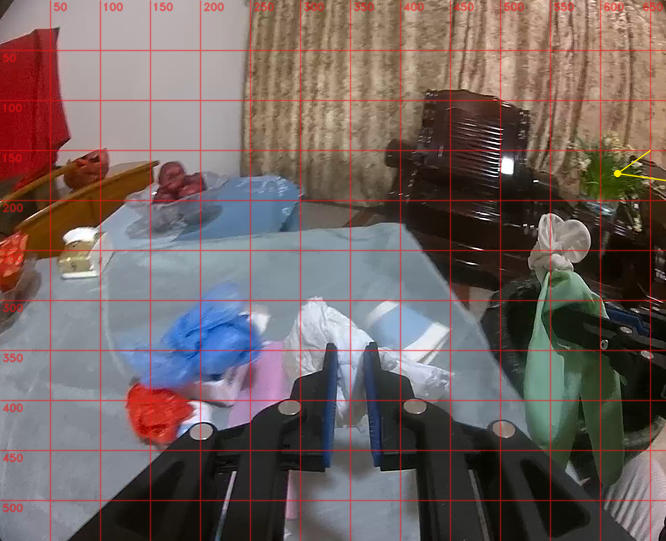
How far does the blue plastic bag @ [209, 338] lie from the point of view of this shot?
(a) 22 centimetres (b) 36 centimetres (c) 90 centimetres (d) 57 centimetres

(a)

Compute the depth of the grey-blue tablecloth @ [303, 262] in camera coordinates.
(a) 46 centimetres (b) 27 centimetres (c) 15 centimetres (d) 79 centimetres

(a)

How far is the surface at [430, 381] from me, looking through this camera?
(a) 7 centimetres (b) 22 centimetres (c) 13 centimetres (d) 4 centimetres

(c)

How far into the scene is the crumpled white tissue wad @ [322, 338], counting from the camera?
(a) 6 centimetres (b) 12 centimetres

(b)

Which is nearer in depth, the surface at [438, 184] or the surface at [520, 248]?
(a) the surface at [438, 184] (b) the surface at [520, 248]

(b)

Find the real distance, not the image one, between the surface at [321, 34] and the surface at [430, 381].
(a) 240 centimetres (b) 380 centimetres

(a)

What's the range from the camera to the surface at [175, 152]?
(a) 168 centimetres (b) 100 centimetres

(a)

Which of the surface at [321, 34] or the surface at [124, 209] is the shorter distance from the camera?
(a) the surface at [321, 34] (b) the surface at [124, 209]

(b)

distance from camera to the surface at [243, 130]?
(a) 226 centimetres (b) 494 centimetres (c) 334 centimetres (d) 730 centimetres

(a)

